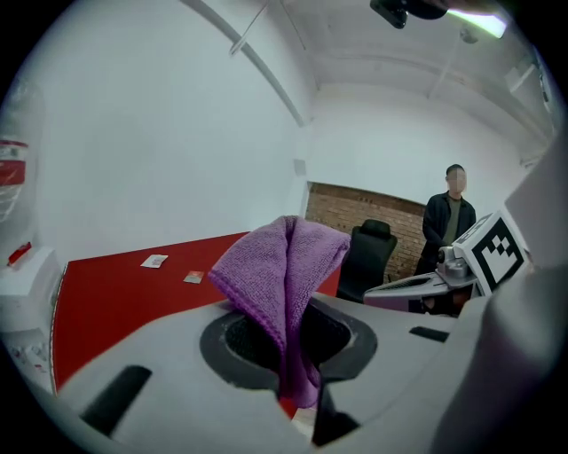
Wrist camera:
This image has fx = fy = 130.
Where along the depth axis is the point at [257, 278], counting from the camera?
approx. 0.08 metres
Where along the depth axis is the point at [276, 214], counting from the camera?
approx. 1.52 metres
Where along the depth axis is the point at [199, 155], counting from the camera?
approx. 0.62 metres
Where along the depth axis is the point at [317, 181], counting from the camera?
approx. 1.70 metres
